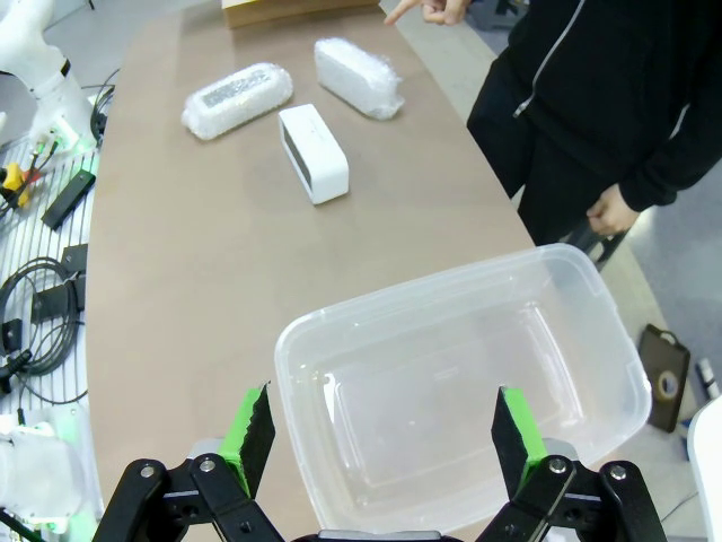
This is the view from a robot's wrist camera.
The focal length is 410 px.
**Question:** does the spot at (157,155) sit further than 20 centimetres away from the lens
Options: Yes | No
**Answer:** Yes

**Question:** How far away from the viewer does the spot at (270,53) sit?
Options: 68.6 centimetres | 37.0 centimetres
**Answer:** 68.6 centimetres

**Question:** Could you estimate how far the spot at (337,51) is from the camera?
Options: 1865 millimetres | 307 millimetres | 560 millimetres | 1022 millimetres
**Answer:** 560 millimetres

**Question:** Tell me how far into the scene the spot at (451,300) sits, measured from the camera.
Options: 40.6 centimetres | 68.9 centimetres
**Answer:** 40.6 centimetres

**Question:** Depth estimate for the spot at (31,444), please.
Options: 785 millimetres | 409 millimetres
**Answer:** 409 millimetres

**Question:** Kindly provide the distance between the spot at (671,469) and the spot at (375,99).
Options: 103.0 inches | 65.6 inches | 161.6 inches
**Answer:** 65.6 inches

